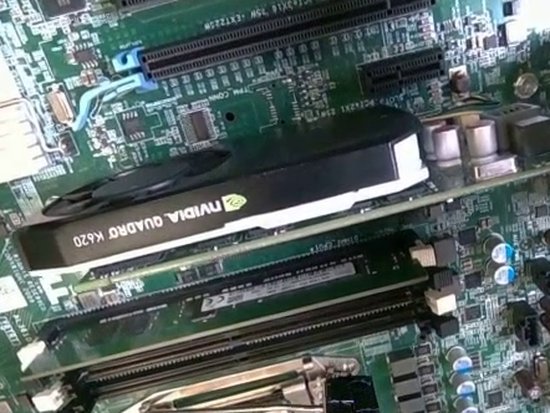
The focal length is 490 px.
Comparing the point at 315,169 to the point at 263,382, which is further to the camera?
the point at 263,382

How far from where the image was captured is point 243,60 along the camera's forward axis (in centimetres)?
15.8

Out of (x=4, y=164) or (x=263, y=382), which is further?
(x=263, y=382)

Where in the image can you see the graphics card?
[225, 198]

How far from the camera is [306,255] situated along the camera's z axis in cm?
17.8

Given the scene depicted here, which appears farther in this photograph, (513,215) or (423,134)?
(513,215)

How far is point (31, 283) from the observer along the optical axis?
0.18 metres

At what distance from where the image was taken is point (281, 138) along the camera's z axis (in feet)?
0.45

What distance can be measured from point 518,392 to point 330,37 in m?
0.17

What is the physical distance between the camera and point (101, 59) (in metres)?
0.16

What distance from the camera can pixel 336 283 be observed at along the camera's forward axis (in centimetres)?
15.7

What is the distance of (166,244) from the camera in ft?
0.34

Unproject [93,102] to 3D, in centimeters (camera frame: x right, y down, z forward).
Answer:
(-5.5, -3.1, 15.5)

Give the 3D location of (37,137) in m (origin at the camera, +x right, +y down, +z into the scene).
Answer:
(-0.074, -0.021, 0.160)

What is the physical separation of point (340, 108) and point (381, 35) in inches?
1.01

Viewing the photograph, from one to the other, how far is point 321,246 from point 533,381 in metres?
0.11

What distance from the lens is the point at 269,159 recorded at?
0.11m

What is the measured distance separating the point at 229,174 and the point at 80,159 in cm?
8.7
